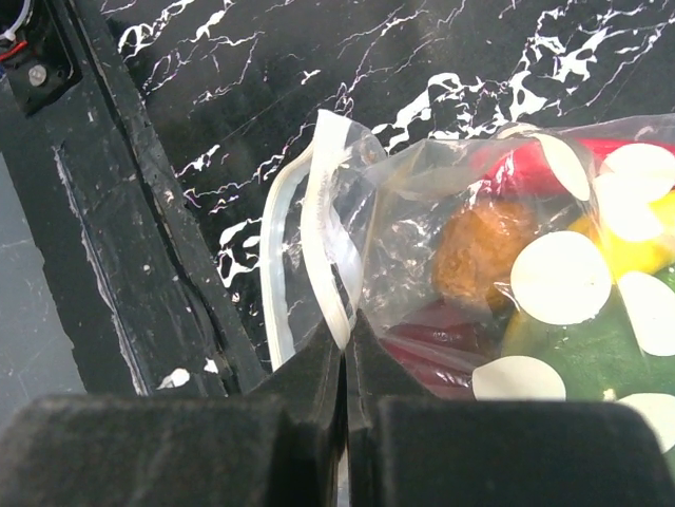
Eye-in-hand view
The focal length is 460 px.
Estimate the distance between the camera and the spot at pixel [87, 212]. Roughly is fine. Spell it out. -> Thirty-nine centimetres.
Estimate the distance between the camera and the spot at pixel [401, 374]. Roughly is fine. Spell it out. -> Nine centimetres.
Estimate the distance between the camera and the spot at pixel [165, 180]. Roughly is fine. Spell it out. -> Thirty-seven centimetres.
